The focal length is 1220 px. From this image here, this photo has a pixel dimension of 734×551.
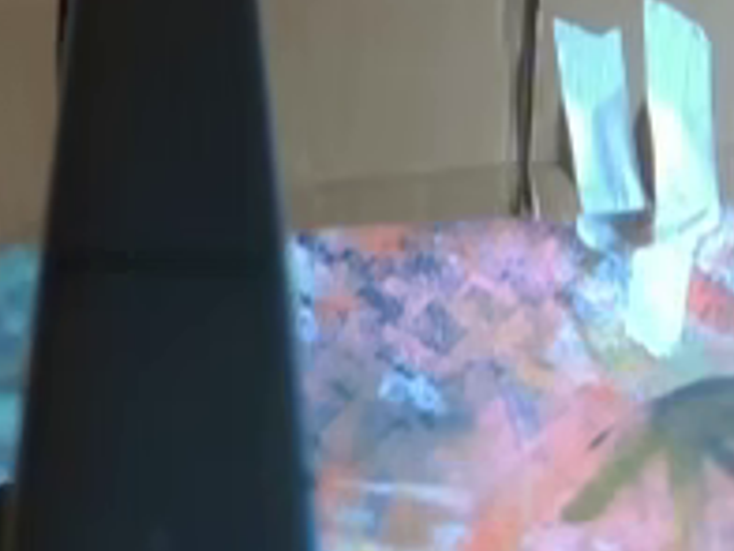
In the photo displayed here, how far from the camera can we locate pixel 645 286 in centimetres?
114.1

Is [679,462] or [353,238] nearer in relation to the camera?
[353,238]

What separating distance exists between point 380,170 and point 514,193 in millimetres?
116

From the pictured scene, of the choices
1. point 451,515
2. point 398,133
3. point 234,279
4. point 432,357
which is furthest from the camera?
point 451,515

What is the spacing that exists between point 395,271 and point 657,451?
1.030 feet

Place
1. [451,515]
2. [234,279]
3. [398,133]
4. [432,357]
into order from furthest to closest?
[451,515], [432,357], [398,133], [234,279]

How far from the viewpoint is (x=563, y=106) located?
1.038 metres

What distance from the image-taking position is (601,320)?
3.781 feet

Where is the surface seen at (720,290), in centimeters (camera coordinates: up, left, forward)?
(-0.8, -29.5, 115.4)

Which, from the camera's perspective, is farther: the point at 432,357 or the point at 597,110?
the point at 432,357

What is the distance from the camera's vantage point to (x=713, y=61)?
3.409ft

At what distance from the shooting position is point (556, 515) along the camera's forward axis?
1.249 m

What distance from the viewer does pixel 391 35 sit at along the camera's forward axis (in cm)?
97.9

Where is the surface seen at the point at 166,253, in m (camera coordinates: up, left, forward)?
(0.001, 0.013, 0.080)

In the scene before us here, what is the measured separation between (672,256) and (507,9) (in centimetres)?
28.0

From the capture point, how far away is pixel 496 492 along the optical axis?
122.9 cm

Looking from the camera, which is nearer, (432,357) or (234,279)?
(234,279)

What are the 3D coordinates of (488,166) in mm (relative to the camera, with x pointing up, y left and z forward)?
(92, -97, 1057)

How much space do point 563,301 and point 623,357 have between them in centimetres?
8.3

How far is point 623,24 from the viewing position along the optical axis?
100.8cm

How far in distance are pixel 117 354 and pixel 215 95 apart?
25 mm

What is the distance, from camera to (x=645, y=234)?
111.4 cm
